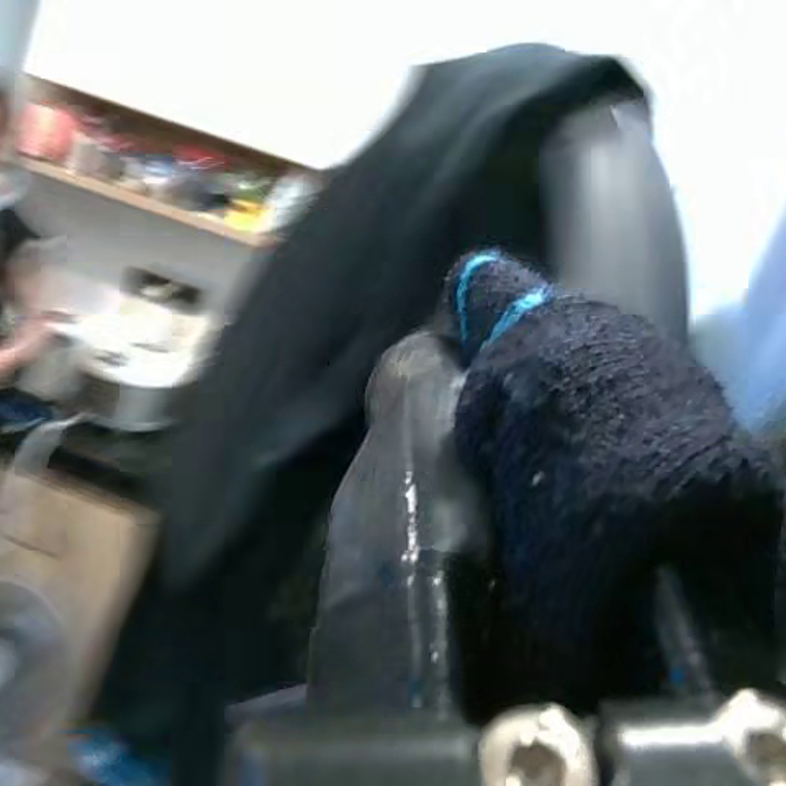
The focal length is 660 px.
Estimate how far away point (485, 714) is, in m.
0.073
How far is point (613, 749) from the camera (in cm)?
6.3
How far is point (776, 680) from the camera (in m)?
0.074
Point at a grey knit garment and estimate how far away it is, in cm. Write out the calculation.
Location: (606, 446)
Edges: (488, 488), (754, 440)
Span in the image = √((754 - 488)² + (488 - 440)²) = 270 px
Actual span ≈ 2.5 cm
Distance from the camera = focal length × actual span / span in the image = 660 × 2.5 / 270 = 6.1 cm
